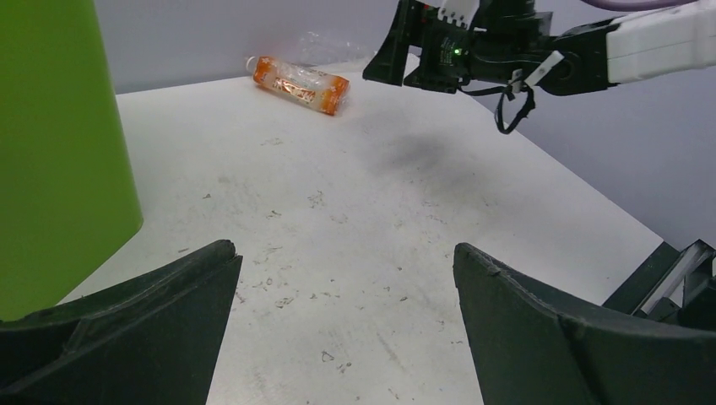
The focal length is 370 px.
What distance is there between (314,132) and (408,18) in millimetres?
274

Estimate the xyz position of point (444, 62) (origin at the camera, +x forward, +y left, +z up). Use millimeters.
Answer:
(447, -109, 177)

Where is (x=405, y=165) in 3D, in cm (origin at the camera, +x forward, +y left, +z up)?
(63.9, -8.7, 7.2)

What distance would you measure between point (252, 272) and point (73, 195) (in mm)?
194

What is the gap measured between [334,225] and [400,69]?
0.225 meters

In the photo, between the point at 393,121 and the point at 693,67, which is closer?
the point at 693,67

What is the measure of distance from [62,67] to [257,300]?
0.917ft

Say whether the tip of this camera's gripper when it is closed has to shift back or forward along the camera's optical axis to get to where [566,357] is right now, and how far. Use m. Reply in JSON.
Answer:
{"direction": "back", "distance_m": 0.083}

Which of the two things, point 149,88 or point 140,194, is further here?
point 149,88

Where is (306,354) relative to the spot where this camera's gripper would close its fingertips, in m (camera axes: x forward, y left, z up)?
(0.239, 0.047, -0.140)

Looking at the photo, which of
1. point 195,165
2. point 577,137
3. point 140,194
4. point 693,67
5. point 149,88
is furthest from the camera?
point 577,137

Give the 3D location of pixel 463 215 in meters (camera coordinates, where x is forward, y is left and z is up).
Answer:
(0.584, -0.173, -0.013)

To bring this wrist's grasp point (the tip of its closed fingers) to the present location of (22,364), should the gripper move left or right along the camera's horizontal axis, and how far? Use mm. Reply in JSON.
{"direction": "left", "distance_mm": 46}

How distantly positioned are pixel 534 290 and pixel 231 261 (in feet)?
0.346

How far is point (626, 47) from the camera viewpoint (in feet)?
1.053

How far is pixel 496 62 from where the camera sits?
0.399m

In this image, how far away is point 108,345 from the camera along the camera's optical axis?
0.073 metres

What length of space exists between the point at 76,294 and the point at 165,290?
38.5 centimetres

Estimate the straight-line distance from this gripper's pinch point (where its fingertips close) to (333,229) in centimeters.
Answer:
36.4

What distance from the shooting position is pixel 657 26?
0.999 feet

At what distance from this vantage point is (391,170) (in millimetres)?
621

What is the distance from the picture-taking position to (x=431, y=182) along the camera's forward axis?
0.622 metres

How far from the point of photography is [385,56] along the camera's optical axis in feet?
1.570

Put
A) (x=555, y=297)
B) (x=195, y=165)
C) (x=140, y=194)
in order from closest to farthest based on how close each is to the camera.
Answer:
(x=555, y=297), (x=140, y=194), (x=195, y=165)

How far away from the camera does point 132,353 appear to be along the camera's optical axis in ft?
0.264

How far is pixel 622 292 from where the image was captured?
0.544m

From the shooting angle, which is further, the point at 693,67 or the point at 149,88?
the point at 149,88
